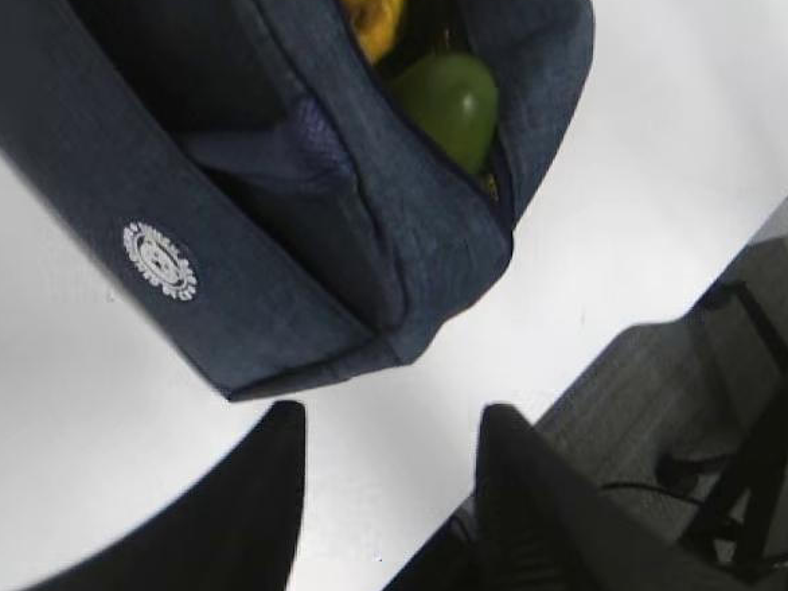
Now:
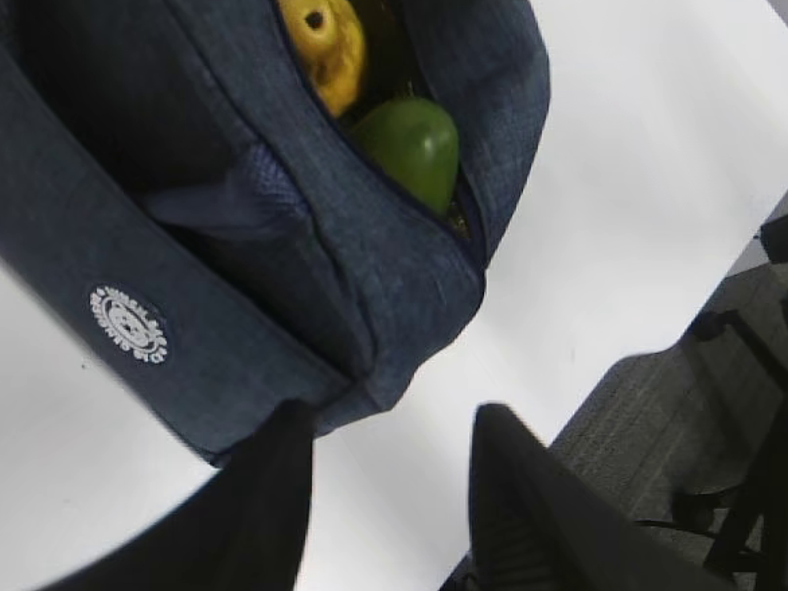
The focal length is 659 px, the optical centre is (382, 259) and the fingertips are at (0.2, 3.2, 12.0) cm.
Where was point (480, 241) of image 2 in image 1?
[509, 205]
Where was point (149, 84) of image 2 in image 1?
[200, 25]
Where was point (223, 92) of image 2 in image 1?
[276, 41]
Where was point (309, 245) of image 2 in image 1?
[352, 204]
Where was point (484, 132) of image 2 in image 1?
[523, 93]
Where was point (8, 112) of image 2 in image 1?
[50, 35]
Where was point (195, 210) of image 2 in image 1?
[237, 157]
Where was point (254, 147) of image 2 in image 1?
[304, 101]
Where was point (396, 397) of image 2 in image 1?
[417, 353]
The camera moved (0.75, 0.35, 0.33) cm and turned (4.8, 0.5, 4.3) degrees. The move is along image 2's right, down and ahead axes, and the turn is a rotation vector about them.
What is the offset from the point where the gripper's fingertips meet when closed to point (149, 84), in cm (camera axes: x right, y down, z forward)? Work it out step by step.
In image 1: (200, 25)
Lens distortion: small
With the camera's turn undone = (200, 25) rotated by (-4.8, -0.5, -4.3) degrees = (184, 99)
Disparity in x = 184 - 149 = 35 px
Pixels from centre = 184 - 382 = -198 px
Depth = (focal length * move right - pixels from centre * move ahead) / disparity = (659 * 0.75 - (-198) * 0.33) / 35 = (494.25 - (-65.34)) / 35 = 559.59 / 35 = 16.0 cm
Right of the camera = (x - centre x) * depth / focal length = (149 - 382) * 16.0 / 659 = -5.7 cm
Down from the camera = (y - centre y) * depth / focal length = (84 - 259) * 16.0 / 659 = -4.2 cm
Offset = (right, down, depth) - fingertips = (-5.7, -4.2, 16.0) - (0.2, 3.2, 12.0) = (-5.9, -7.4, 4.0) cm
Between the fingers? no
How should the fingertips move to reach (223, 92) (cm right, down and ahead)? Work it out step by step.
In image 1: (276, 41)
Lens distortion: small
With the camera's turn undone = (276, 41) rotated by (-4.8, -0.5, -4.3) degrees = (259, 109)
Disparity in x = 259 - 223 = 36 px
Pixels from centre = 259 - 382 = -123 px
Depth = (focal length * move right - pixels from centre * move ahead) / disparity = (659 * 0.75 - (-123) * 0.33) / 36 = (494.25 - (-40.59)) / 36 = 534.84 / 36 = 14.9 cm
Right of the camera = (x - centre x) * depth / focal length = (223 - 382) * 14.9 / 659 = -3.6 cm
Down from the camera = (y - centre y) * depth / focal length = (92 - 259) * 14.9 / 659 = -3.8 cm
Offset = (right, down, depth) - fingertips = (-3.6, -3.8, 14.9) - (0.2, 3.2, 12.0) = (-3.8, -7.0, 2.9) cm
Between the fingers? no
